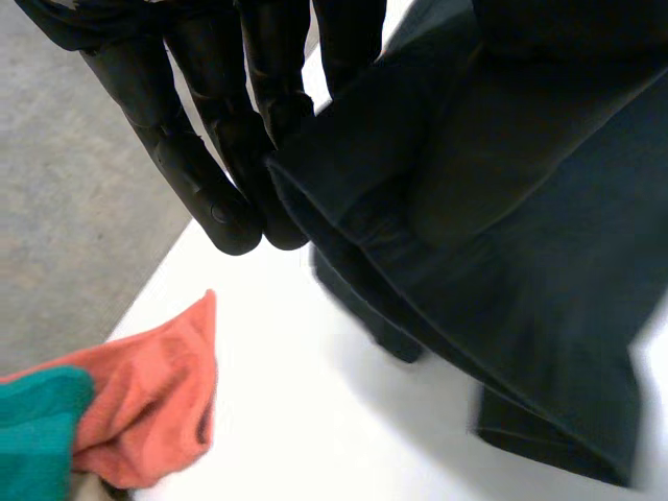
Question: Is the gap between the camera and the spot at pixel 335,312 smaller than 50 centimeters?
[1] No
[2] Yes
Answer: [2] Yes

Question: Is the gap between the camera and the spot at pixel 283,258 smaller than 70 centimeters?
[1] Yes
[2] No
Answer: [1] Yes

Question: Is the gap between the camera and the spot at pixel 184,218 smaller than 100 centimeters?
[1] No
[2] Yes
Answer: [2] Yes

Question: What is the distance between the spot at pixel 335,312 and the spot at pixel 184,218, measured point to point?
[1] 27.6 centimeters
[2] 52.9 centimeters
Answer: [2] 52.9 centimeters

